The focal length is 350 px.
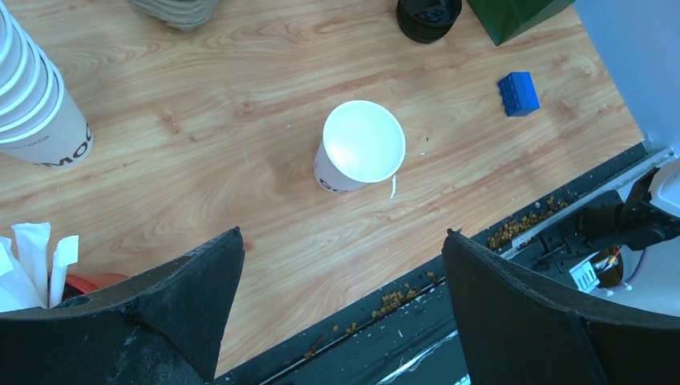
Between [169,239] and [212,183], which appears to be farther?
[212,183]

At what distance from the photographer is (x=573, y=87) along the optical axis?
0.64 meters

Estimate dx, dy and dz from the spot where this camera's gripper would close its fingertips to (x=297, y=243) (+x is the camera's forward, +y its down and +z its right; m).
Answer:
(0.269, 0.040, -0.058)

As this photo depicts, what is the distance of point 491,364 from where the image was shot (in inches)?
3.94

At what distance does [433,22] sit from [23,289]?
544mm

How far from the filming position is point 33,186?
349 mm

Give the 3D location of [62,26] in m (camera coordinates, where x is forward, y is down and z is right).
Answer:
(0.389, -0.192, -0.322)

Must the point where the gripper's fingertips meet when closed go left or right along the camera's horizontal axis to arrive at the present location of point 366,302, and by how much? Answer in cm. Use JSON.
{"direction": "right", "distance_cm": 2.7}

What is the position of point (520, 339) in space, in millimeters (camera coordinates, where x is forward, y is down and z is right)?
(84, 35, 43)

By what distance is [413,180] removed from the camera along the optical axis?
0.49 meters

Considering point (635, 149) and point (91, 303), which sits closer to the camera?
point (91, 303)

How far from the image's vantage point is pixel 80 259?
348mm

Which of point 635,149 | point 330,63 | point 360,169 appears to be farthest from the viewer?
point 635,149

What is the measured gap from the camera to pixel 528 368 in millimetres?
81

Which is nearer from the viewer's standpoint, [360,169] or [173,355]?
[173,355]

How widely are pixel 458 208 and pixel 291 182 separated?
24.2 cm

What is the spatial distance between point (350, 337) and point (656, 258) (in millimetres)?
564

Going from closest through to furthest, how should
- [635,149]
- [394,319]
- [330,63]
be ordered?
[394,319] → [330,63] → [635,149]

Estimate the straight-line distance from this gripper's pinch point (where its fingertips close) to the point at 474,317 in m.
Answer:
0.06

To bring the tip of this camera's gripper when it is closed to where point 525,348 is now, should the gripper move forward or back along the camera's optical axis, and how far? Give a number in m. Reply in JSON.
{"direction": "back", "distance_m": 0.067}

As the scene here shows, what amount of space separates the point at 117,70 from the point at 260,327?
338mm

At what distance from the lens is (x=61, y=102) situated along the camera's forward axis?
0.921ft

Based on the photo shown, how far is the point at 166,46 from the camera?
1.379ft

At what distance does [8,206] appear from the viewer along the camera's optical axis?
0.34 metres

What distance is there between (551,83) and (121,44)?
67.1 centimetres

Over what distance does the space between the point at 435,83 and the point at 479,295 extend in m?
0.48

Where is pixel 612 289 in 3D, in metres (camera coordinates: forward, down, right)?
(0.546, 0.150, 0.424)
